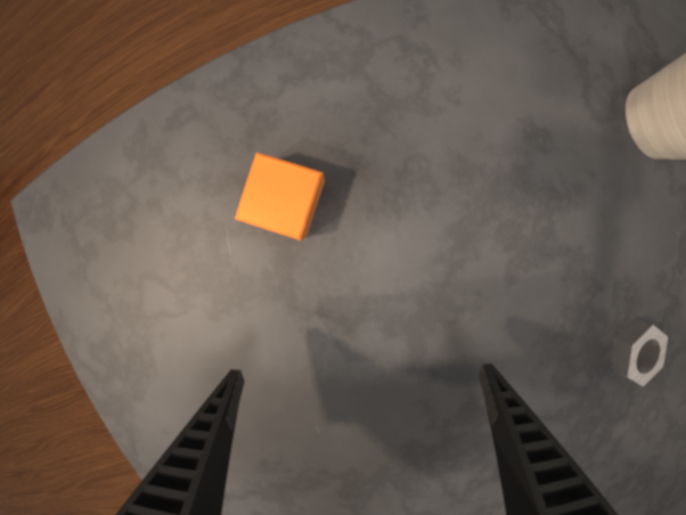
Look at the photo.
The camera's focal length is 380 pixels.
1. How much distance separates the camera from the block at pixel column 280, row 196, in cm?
Looks like 16.6 cm.
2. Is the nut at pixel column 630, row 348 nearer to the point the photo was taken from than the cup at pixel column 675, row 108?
no
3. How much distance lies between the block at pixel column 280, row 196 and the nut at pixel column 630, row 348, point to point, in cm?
They're about 23.0 cm apart.
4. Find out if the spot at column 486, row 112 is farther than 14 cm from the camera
yes
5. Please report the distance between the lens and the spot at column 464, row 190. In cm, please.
It's about 19.8 cm away.
